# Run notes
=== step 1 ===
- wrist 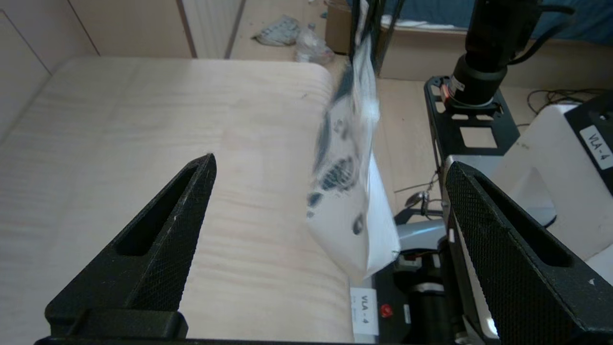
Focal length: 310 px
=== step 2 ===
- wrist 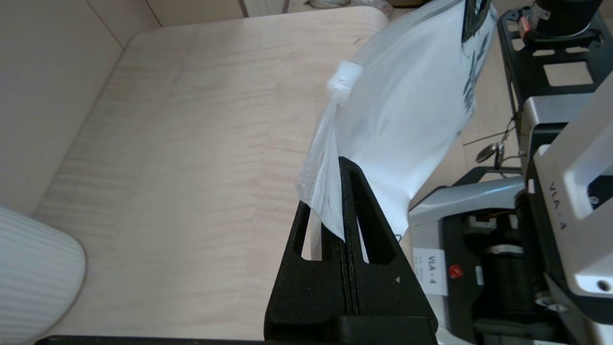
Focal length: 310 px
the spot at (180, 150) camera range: 32.3 centimetres
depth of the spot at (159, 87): 37.9 centimetres
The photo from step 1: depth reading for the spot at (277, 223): 28.5 centimetres
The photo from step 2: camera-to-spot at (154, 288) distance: 25.3 centimetres
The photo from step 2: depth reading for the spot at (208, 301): 24.0 centimetres
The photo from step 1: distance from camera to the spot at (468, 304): 43.3 centimetres
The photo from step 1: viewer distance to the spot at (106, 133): 33.9 centimetres
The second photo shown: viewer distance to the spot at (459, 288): 68.4 centimetres
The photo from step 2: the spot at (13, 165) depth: 29.5 centimetres
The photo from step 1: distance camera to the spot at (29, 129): 33.7 centimetres
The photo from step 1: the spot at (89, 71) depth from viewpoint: 39.7 centimetres
